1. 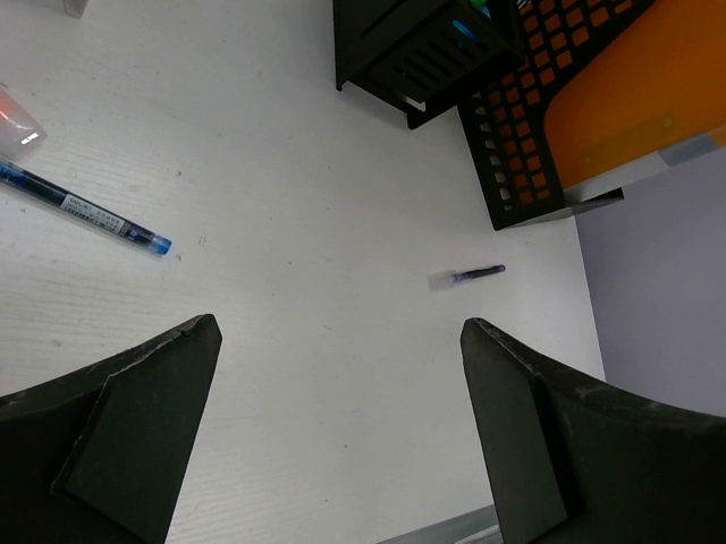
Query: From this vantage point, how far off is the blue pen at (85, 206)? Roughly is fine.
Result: 23 centimeters
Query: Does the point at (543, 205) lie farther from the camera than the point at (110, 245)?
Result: yes
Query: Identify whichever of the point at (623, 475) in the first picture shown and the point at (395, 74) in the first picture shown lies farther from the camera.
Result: the point at (395, 74) in the first picture shown
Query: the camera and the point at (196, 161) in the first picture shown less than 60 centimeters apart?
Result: yes
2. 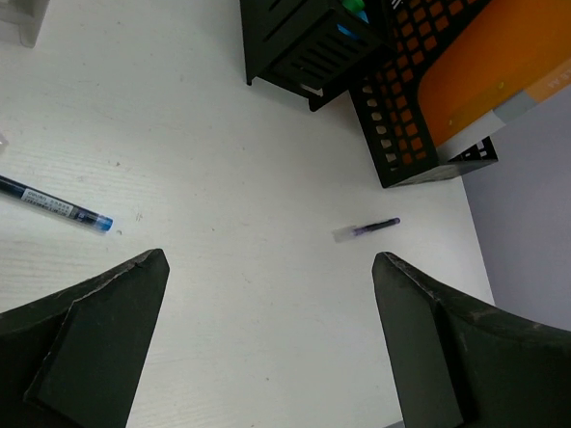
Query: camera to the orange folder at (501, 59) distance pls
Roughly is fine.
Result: 44 centimeters
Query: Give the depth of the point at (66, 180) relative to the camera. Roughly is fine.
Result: 27 centimeters
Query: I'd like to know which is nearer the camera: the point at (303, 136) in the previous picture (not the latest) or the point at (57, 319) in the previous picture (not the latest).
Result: the point at (57, 319) in the previous picture (not the latest)
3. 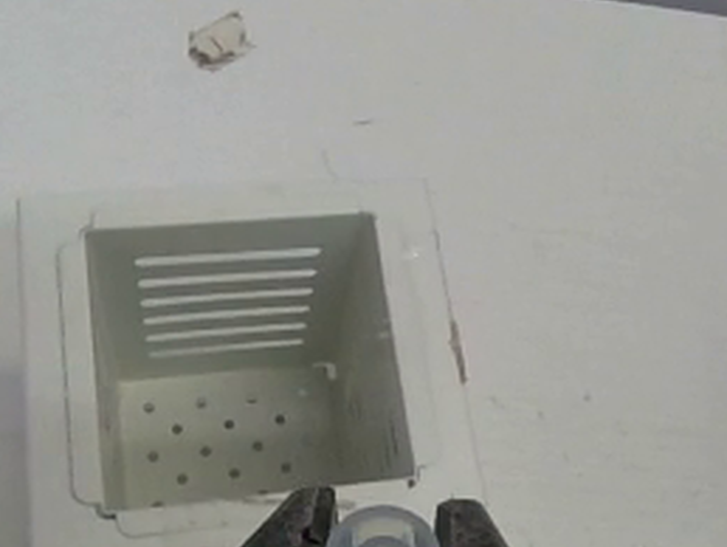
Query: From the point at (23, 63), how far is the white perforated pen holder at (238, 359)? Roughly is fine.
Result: 17 centimeters
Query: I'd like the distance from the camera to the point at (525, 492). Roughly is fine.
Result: 40 centimeters
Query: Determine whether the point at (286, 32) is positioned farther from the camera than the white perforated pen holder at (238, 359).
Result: yes
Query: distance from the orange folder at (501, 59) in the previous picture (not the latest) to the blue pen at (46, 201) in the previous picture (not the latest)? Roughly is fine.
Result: 48 centimeters
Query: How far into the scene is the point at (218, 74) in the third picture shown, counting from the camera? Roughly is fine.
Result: 47 centimeters
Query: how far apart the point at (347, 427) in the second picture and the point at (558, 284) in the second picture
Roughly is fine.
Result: 53 centimeters
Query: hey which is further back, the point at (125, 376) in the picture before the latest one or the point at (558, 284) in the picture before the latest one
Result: the point at (558, 284) in the picture before the latest one
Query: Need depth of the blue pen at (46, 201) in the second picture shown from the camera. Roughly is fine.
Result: 25 centimeters
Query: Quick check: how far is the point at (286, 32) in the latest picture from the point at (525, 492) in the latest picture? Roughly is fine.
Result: 22 centimeters
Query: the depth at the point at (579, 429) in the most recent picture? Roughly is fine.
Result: 42 centimeters
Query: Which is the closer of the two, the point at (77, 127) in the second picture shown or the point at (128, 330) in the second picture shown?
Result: the point at (128, 330) in the second picture shown
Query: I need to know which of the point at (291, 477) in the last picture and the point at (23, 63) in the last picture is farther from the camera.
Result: the point at (23, 63) in the last picture
